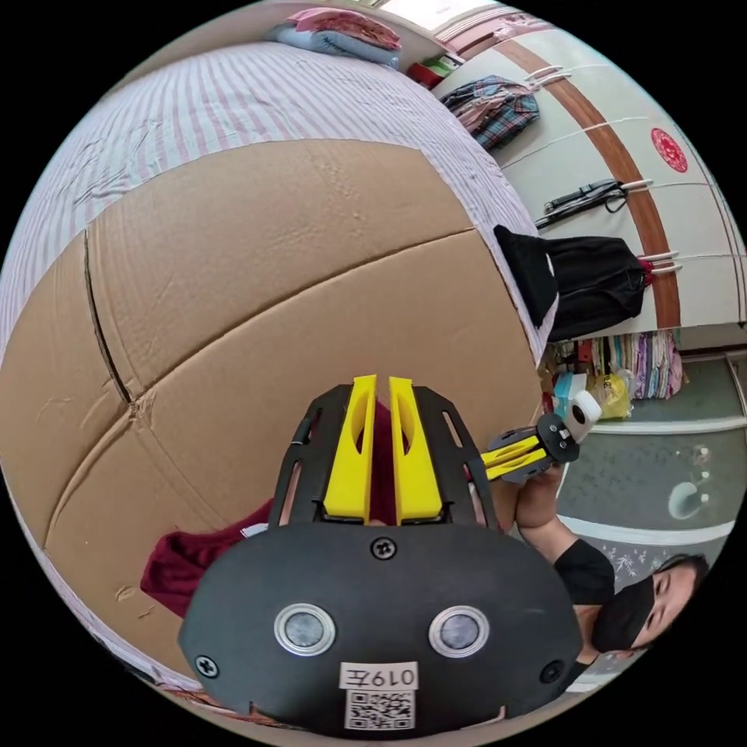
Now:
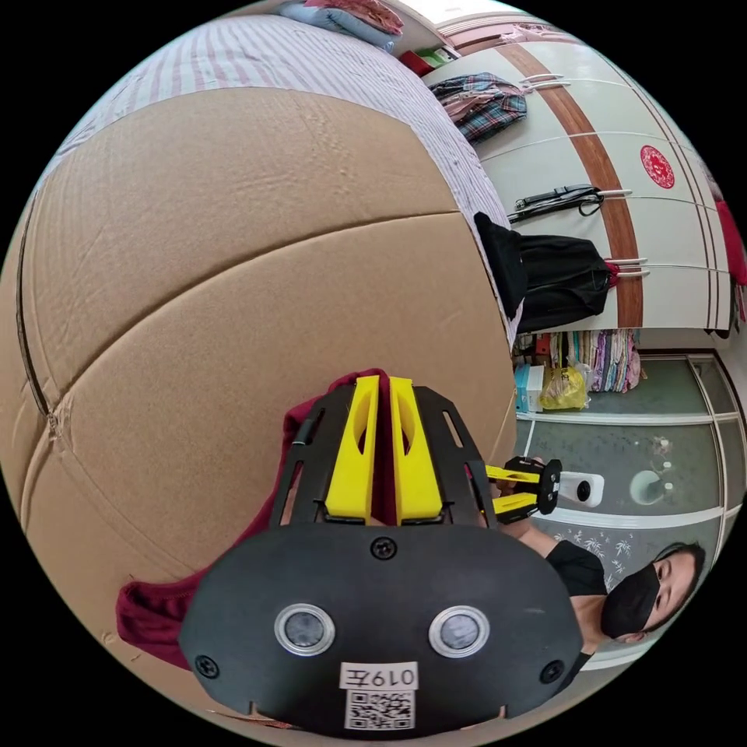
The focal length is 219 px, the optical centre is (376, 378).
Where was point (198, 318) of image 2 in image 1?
[252, 342]
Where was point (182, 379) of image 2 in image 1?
[242, 383]
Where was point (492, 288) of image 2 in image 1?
[511, 299]
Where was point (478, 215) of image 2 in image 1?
[497, 227]
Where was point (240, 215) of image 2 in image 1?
[277, 266]
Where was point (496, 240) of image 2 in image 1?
[518, 250]
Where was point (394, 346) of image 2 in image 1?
[405, 359]
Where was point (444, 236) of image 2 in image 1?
[457, 255]
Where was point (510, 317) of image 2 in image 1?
[538, 326]
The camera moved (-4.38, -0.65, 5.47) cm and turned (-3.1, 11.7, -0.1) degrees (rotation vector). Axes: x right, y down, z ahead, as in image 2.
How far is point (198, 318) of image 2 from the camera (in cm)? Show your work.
In image 1: (252, 342)
Lens distortion: too large to triangulate
Estimated depth ≈ 12.3 cm
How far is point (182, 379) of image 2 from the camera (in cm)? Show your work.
In image 1: (242, 383)
Lens distortion: too large to triangulate
Estimated depth ≈ 11.6 cm
